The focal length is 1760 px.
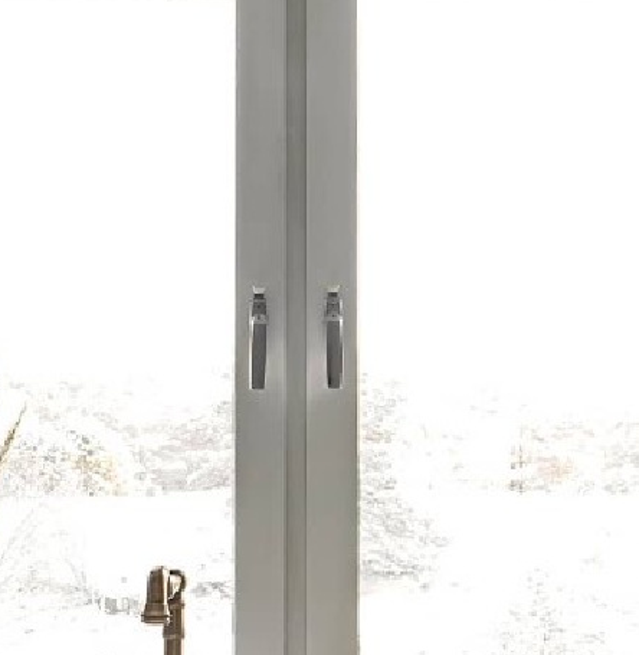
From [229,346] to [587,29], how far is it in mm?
677

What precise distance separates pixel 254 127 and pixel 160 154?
14 cm

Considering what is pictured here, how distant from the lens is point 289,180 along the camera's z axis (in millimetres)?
2498

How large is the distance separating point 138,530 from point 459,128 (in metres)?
0.73

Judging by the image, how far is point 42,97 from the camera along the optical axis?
2504 millimetres

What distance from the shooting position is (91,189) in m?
2.50

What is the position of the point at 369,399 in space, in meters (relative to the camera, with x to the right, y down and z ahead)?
(0.07, 0.10, 2.48)

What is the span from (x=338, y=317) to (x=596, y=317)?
37 cm

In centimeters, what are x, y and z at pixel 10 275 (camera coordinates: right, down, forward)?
(-44, -7, 248)

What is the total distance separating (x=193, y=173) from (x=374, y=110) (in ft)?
0.89

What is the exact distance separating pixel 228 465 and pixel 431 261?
406mm

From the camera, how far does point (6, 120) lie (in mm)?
2502

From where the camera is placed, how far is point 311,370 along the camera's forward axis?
2466 millimetres

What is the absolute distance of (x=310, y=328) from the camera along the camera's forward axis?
2476mm

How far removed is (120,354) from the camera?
2.48m

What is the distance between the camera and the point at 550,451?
8.14 ft

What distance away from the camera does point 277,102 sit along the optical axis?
2.49 metres

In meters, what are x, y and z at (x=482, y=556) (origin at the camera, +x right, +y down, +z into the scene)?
(0.23, 0.32, 2.46)
